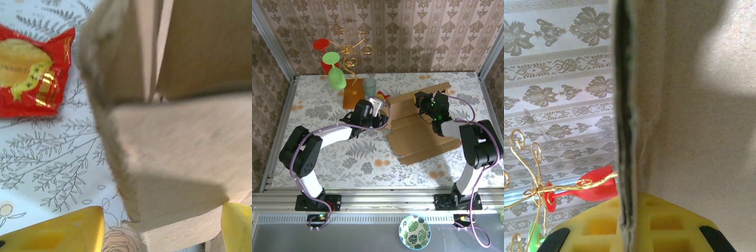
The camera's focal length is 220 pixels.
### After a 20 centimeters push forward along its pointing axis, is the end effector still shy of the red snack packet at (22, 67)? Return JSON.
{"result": false}

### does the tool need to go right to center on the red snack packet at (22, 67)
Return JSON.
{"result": false}

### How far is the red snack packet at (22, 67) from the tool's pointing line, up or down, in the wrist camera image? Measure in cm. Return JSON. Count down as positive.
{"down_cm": -4.3}

